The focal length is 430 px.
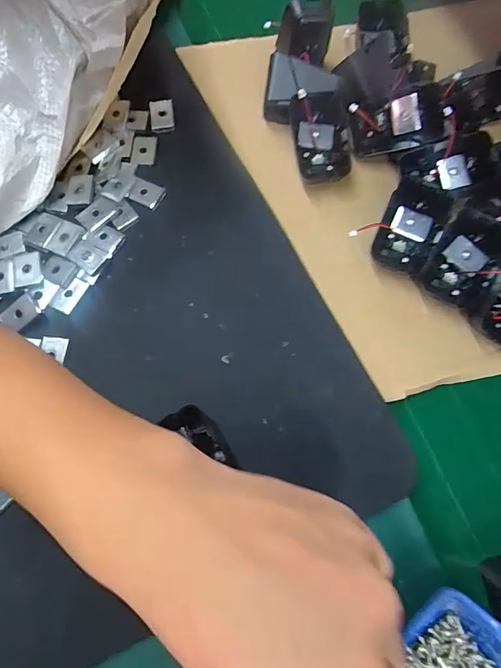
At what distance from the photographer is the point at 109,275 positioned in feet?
1.087

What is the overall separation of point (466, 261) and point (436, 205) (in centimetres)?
4.8

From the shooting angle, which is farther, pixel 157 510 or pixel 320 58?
pixel 320 58

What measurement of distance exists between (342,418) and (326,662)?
178 mm

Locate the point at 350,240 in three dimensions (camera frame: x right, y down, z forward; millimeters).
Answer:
(79, -74, 340)

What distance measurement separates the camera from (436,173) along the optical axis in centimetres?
35.3

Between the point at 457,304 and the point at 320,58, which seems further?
the point at 320,58

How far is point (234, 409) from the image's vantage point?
29.7cm

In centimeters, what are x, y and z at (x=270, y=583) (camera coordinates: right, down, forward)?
(0.6, 7.9, 13.6)

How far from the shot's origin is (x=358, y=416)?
294 mm

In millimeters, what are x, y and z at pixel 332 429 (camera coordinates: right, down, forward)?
(56, 65, 291)

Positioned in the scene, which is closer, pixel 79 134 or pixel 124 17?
pixel 124 17

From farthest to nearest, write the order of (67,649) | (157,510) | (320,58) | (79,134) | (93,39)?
(320,58), (79,134), (93,39), (67,649), (157,510)

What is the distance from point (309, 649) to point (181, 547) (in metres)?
0.049

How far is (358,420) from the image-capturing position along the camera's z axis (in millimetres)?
293

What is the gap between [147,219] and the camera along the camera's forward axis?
0.343 m

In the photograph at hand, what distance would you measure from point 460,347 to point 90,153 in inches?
13.21

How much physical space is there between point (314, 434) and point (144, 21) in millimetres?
320

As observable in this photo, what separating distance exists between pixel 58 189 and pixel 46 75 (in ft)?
0.273

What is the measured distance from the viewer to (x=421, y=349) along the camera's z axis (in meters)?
0.316

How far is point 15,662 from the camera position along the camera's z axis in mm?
252

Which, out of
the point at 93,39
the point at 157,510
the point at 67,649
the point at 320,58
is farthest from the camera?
the point at 320,58

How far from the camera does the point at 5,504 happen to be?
27.9cm
